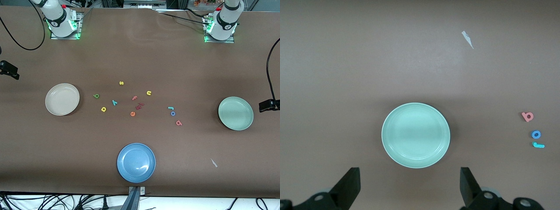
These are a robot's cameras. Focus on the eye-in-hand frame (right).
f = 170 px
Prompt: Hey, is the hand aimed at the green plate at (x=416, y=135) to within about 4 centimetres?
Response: Nope.

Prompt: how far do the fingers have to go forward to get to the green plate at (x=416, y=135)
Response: About 34 centimetres.

